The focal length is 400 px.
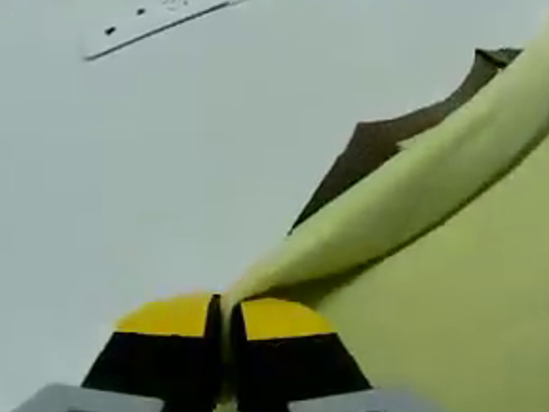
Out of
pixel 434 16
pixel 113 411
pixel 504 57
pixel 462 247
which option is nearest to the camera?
pixel 113 411

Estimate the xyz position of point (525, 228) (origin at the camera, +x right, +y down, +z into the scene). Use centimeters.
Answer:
(10.7, 1.5, 14.8)

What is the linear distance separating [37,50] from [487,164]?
34.4 cm

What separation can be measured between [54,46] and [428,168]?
0.999ft

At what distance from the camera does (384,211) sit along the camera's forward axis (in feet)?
0.459

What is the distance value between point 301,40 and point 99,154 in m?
0.152

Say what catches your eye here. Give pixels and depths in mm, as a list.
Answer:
- pale yellow garment (544, 268): 136 mm
- brown template (382, 143): 191 mm
- thin white strip (219, 0): 298 mm

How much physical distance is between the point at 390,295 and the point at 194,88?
0.168 meters

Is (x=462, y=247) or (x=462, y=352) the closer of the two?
(x=462, y=352)

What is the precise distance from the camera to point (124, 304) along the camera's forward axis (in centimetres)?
15.6

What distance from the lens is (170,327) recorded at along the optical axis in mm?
97

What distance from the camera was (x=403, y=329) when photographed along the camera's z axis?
0.132 metres

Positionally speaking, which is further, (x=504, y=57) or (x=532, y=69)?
(x=504, y=57)

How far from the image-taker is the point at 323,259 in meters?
0.135

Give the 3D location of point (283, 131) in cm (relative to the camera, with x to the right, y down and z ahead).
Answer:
(0.5, -3.8, 20.7)

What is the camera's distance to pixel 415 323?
0.132 m

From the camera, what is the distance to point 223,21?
0.280 meters

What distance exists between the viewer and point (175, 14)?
291 mm
